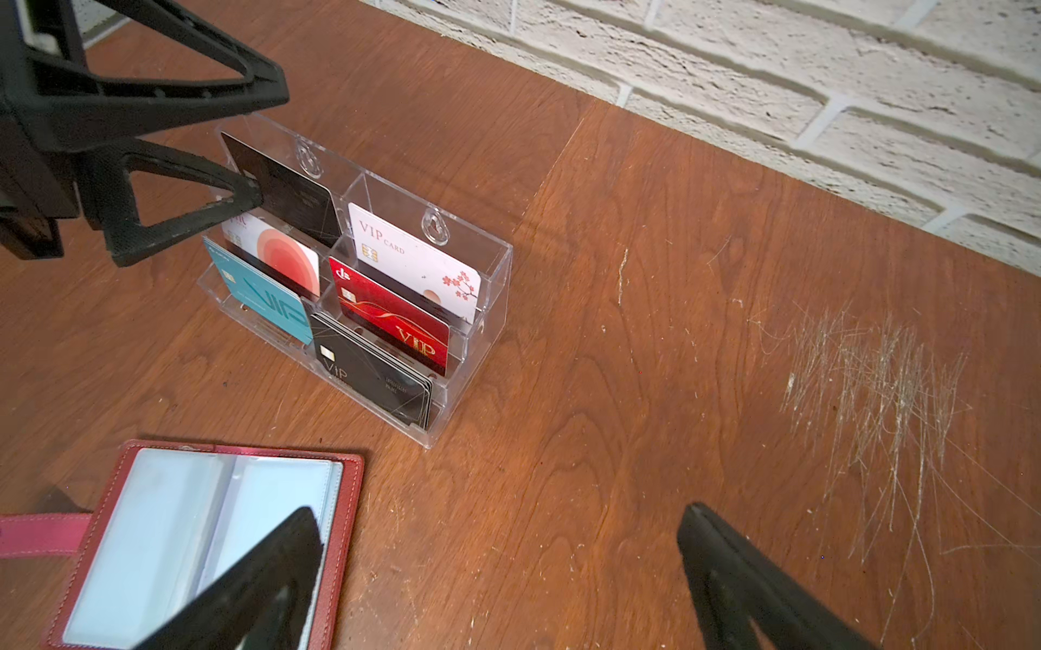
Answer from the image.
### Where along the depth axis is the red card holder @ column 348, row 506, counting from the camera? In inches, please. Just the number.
9.0

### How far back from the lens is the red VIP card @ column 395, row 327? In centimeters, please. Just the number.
23.1

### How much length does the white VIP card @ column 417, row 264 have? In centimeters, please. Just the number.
8.4

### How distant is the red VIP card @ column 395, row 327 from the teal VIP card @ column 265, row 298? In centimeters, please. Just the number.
9.9

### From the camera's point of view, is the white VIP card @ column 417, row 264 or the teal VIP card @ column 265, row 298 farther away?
teal VIP card

